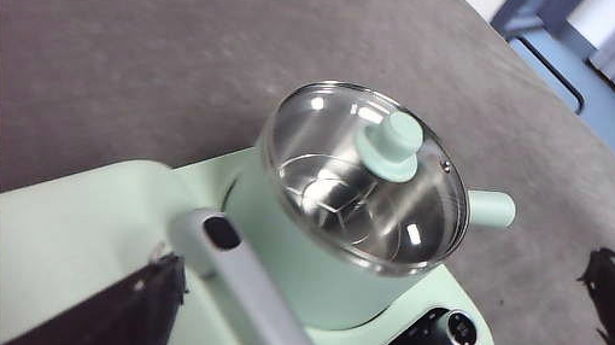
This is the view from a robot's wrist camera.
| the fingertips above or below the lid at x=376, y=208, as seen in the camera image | below |
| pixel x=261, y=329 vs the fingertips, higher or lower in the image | lower |
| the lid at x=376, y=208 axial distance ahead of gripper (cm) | 24.9 |
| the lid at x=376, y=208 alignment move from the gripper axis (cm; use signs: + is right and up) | -0.9, -11.7 |
